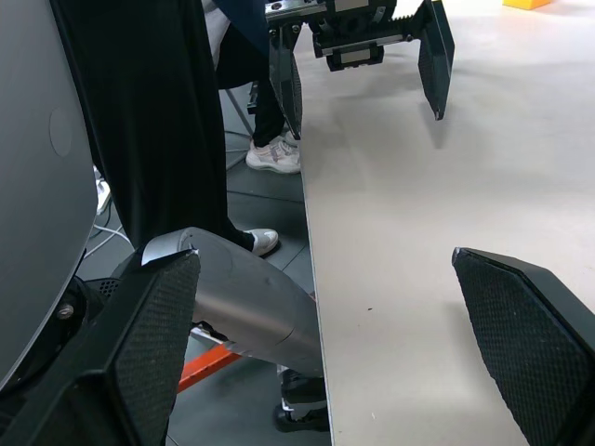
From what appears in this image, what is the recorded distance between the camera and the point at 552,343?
0.064 metres

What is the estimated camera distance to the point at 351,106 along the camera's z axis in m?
0.252

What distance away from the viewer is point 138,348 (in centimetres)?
6.5

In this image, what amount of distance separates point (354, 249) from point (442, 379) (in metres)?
0.064

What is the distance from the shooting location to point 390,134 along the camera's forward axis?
223 millimetres

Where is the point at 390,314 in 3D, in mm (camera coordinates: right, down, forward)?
(36, 33, 132)

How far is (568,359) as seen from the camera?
61 millimetres

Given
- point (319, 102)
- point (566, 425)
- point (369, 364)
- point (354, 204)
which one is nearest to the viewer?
point (566, 425)

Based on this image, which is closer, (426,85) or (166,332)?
(166,332)

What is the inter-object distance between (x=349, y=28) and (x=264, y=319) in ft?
0.963

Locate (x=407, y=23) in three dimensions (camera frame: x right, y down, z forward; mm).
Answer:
(70, -120, 219)

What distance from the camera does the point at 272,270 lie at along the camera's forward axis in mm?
420

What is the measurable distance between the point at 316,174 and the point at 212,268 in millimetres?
174

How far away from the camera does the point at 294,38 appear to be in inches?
8.36

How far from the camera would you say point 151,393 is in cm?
6.9

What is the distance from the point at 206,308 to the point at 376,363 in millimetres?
254

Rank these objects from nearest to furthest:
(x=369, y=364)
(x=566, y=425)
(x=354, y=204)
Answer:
(x=566, y=425), (x=369, y=364), (x=354, y=204)

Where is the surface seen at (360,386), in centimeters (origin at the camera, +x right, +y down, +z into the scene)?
(2.2, 5.2, 11.5)

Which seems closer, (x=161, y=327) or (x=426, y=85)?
(x=161, y=327)

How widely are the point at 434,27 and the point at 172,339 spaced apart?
21.5 centimetres

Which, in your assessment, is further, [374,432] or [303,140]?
[303,140]

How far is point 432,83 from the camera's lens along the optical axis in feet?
0.685

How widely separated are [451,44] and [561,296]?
0.590 ft
